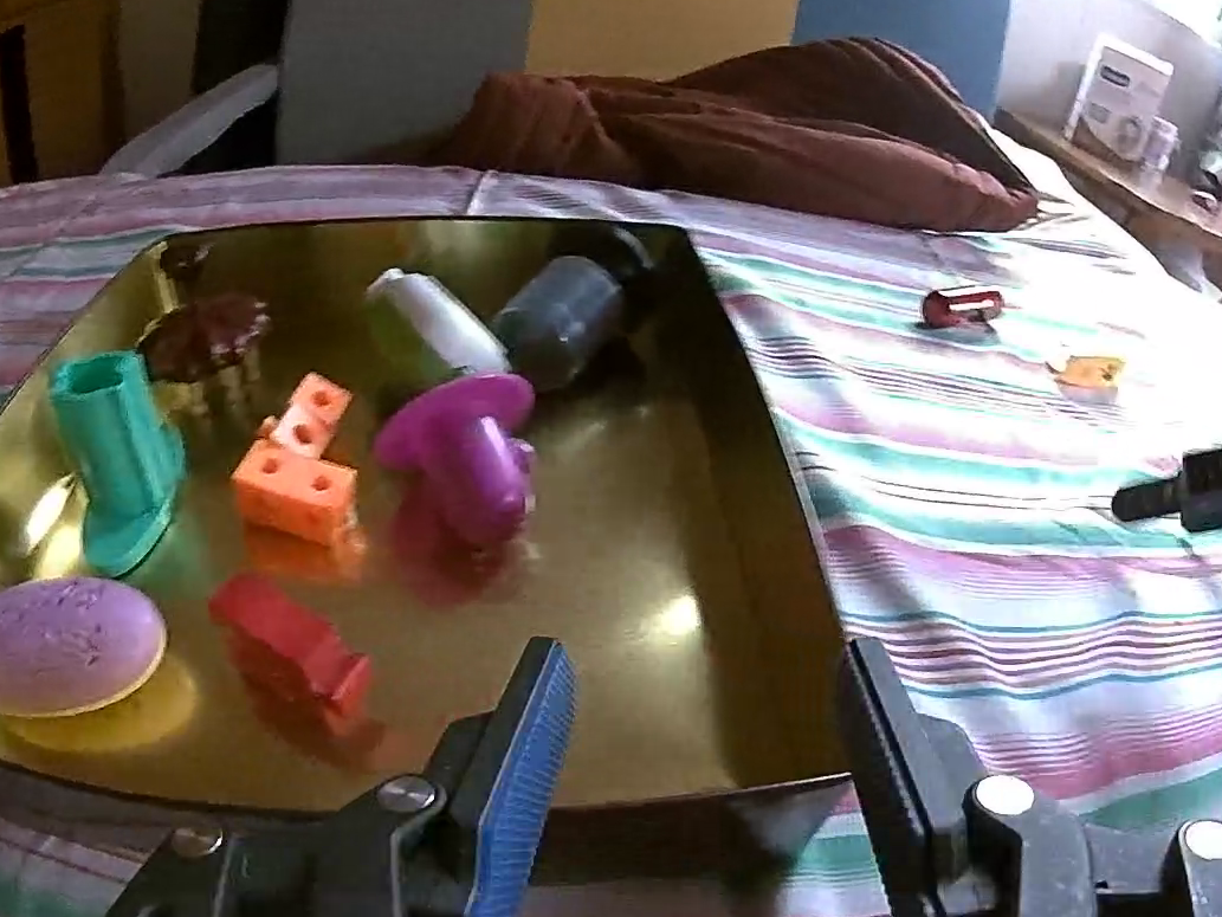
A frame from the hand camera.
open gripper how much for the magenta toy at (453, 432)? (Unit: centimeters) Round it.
Something like 5 cm.
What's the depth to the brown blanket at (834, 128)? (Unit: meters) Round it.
The brown blanket at (834, 128) sits about 0.58 m away.
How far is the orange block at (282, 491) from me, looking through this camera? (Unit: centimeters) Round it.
About 21 cm.
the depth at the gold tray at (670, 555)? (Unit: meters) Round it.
Looks like 0.25 m.
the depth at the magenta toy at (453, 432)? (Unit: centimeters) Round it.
23 cm.
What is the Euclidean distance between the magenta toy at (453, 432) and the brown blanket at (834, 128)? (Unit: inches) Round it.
Close to 19 in.
